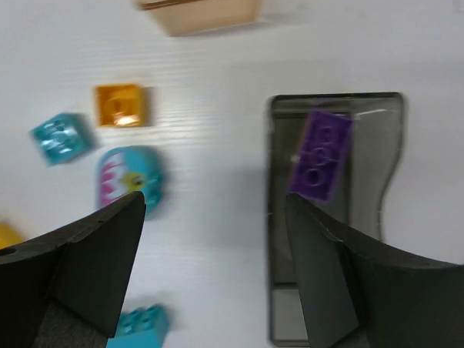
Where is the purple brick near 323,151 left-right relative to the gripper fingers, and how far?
Probably 7.6 cm right.
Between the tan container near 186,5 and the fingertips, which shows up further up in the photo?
The tan container near 186,5 is further up in the photo.
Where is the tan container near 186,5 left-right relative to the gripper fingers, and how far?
Probably 1.8 cm left.
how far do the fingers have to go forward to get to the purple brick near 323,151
6.5 cm forward.
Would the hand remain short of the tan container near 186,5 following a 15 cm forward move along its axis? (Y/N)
N.
